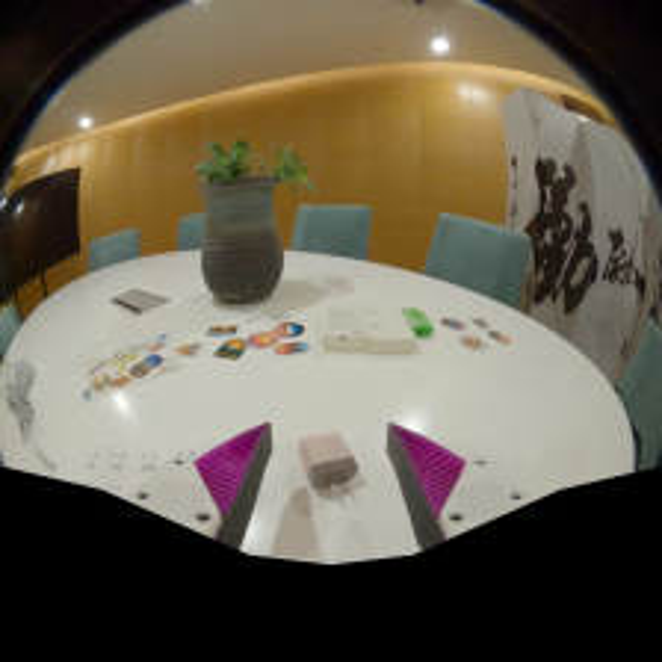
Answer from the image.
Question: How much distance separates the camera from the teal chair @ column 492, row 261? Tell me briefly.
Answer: Looks like 911 mm.

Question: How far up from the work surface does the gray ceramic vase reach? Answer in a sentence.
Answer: It's 264 mm tall.

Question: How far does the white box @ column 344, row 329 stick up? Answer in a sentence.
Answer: I'd say 29 mm.

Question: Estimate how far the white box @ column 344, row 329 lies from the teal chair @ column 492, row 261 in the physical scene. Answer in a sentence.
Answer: It comes to 876 mm.

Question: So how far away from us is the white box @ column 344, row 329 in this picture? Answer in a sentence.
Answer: I'd estimate 410 mm.

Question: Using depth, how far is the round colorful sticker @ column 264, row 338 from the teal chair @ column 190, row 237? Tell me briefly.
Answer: Somewhere around 1528 mm.

